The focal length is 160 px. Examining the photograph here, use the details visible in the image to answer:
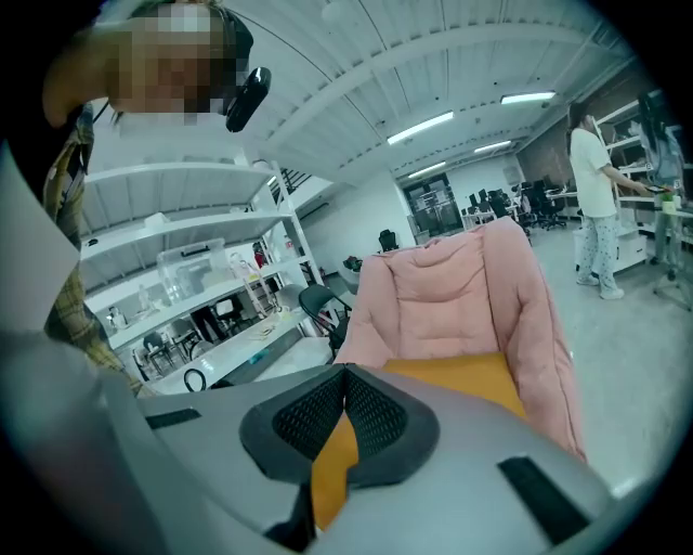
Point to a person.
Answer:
(596,185)

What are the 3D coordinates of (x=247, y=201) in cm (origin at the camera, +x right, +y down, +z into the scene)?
(-109.2, -90.6, 154.6)

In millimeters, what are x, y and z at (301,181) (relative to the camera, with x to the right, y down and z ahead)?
(-1270, -2893, 4162)

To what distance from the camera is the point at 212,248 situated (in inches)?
33.08

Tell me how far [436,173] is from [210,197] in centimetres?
639.0

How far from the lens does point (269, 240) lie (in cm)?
166.5

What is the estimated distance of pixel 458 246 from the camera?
1.685 feet

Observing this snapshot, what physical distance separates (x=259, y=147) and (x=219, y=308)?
3195 mm

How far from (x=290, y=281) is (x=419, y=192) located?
5.634m

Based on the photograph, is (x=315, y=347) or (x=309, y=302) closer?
(x=309, y=302)

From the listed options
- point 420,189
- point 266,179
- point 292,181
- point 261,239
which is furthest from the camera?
point 420,189

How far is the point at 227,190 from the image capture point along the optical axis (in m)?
1.159

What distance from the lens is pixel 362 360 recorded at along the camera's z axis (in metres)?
0.500

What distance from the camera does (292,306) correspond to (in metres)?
1.399

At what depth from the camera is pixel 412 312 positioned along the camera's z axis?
0.612 metres

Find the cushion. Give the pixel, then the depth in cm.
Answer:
(478, 379), 28.4 cm

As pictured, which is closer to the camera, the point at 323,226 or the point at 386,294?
the point at 386,294

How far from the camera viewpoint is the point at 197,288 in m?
0.779

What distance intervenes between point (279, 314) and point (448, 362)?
4.070 ft
